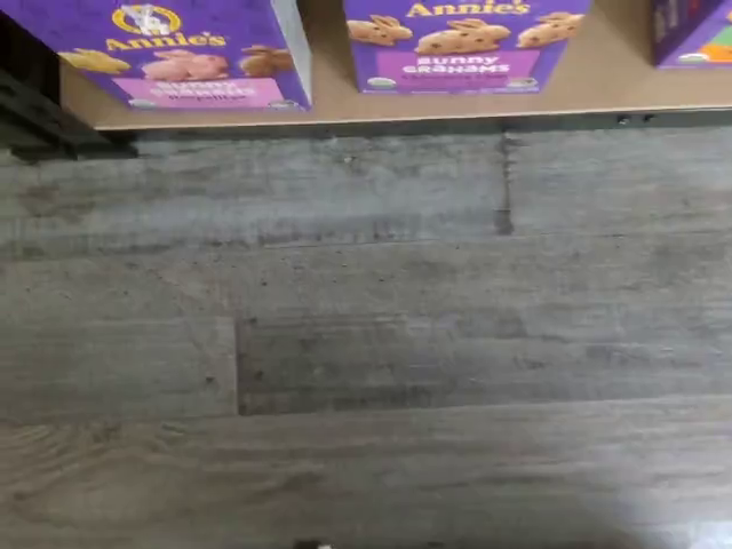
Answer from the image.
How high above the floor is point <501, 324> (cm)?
0.0
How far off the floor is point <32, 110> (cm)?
12.4
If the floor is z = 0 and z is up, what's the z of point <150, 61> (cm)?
19.1
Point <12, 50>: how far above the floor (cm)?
13.8
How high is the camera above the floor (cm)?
58.8
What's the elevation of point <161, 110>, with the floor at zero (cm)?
8.4
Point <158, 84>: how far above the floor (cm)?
15.0
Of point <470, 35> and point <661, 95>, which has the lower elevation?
point <661, 95>
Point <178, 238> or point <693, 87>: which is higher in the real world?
point <693, 87>
